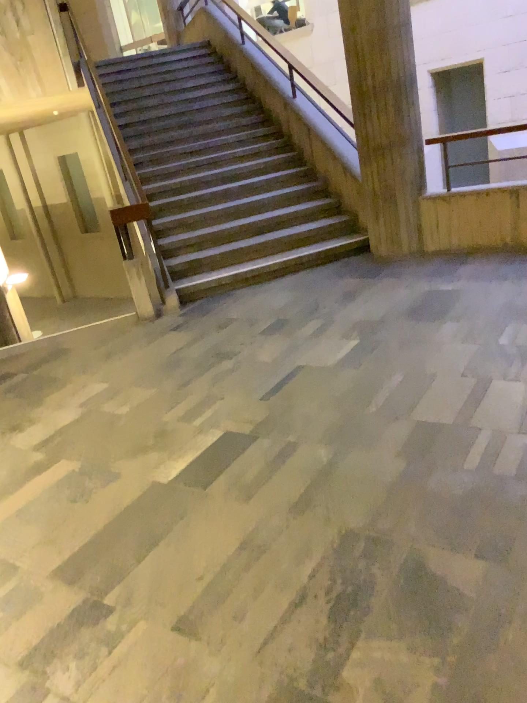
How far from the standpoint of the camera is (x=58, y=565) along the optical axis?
7.11ft

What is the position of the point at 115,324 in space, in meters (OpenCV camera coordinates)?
(-1.24, -0.17, 4.91)

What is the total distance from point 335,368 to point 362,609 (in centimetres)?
172

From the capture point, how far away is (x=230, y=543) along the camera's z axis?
2.09 m

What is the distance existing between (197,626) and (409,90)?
4350 mm

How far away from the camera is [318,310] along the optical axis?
13.9ft

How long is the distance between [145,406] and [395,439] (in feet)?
4.82

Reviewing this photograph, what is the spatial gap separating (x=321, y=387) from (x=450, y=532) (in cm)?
128

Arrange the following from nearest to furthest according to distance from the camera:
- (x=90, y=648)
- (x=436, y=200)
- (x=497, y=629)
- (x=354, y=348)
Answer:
(x=497, y=629) → (x=90, y=648) → (x=354, y=348) → (x=436, y=200)

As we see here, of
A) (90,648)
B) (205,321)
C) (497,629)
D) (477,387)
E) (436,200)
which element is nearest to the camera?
(497,629)

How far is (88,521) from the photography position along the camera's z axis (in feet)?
7.81

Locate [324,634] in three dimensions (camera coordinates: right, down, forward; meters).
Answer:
(0.17, 0.82, 1.65)

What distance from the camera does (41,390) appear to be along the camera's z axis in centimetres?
390

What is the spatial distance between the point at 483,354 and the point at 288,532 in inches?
62.9

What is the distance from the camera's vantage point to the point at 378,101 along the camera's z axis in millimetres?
4703

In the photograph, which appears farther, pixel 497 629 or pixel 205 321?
pixel 205 321

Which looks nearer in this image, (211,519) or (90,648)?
(90,648)

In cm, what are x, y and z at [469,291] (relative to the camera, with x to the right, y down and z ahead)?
(143, -36, 402)

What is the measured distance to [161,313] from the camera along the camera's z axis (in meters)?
4.91

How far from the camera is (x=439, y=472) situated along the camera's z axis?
7.32ft

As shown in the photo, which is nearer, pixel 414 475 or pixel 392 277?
pixel 414 475

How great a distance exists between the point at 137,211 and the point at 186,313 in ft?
3.19

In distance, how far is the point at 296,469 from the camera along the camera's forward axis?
244cm
